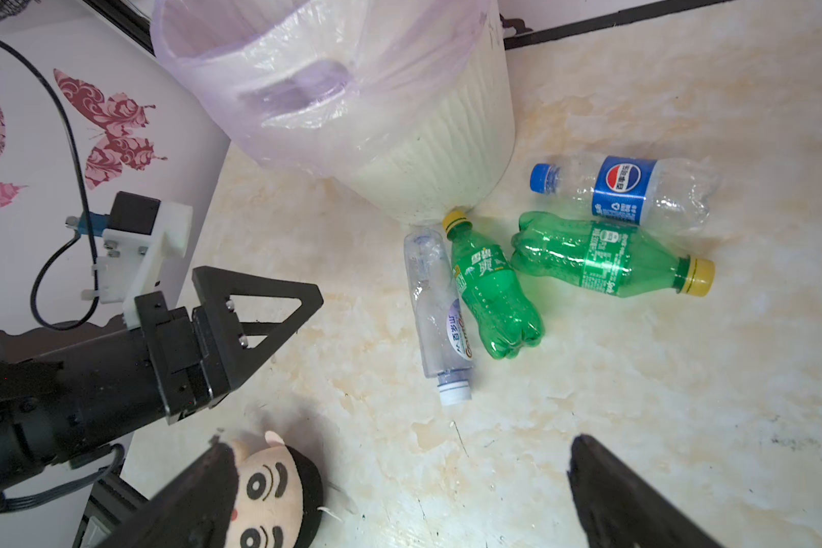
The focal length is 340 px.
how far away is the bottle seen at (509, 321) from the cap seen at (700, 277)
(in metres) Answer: 0.154 m
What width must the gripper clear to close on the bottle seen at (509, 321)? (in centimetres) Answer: 5.7 cm
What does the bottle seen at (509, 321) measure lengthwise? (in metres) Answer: 0.163 m
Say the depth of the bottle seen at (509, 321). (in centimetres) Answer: 32.5 cm
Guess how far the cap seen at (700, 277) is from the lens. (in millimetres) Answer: 279 mm
